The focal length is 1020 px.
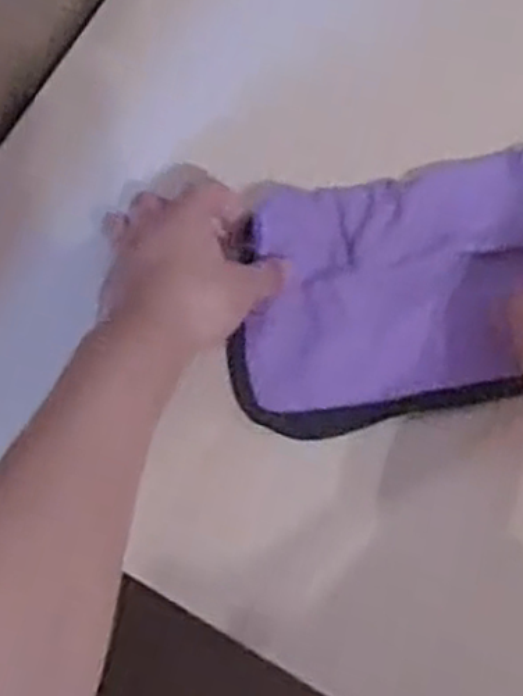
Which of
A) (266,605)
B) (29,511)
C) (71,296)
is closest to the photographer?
(29,511)

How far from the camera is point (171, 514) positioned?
0.52m

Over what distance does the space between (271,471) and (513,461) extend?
0.401 feet

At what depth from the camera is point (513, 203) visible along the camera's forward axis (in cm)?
55.9

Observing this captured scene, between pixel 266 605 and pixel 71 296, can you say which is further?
pixel 71 296

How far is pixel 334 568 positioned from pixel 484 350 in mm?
136

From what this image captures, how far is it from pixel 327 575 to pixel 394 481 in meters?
0.06

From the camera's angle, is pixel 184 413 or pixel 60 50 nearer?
pixel 184 413

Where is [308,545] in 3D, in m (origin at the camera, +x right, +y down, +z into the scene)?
(0.023, 0.097, 0.528)

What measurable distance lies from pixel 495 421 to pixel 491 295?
6.6 centimetres

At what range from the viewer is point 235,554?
52.2 cm

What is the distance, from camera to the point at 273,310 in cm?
55.0

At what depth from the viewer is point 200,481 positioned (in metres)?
0.53

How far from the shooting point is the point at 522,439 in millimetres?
535

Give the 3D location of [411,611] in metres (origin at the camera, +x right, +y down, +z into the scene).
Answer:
(0.072, 0.127, 0.523)

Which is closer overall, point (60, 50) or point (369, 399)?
point (369, 399)

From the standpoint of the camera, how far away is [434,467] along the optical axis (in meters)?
0.54

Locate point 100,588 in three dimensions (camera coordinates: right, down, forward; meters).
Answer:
(-0.051, 0.076, 0.334)

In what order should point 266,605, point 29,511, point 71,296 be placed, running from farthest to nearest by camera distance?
point 71,296 > point 266,605 > point 29,511

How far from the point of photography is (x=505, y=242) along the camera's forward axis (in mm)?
553

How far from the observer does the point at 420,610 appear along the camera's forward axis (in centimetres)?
52.3

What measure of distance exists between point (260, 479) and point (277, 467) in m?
0.01

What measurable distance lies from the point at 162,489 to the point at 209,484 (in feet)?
0.08
